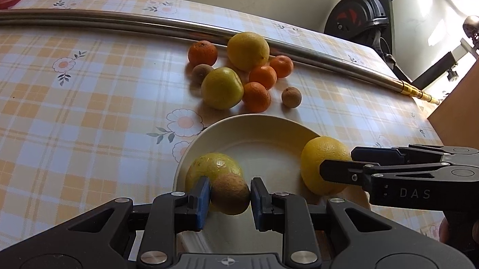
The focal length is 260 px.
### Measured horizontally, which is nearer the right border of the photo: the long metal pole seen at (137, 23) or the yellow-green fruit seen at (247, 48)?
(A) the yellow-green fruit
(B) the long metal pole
A

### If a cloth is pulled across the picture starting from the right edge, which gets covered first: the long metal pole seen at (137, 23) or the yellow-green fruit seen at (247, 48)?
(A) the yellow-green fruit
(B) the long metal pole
A

